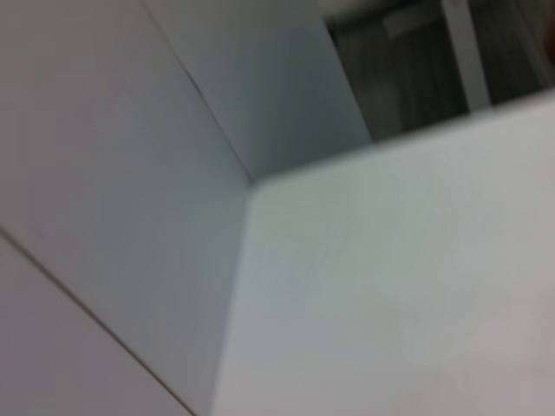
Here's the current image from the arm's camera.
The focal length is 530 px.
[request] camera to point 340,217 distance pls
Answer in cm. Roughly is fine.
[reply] That's 69 centimeters.
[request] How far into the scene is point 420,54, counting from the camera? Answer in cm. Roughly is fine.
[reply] Looks like 207 centimeters.
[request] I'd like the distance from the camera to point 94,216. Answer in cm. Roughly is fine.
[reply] Estimated at 48 centimeters.
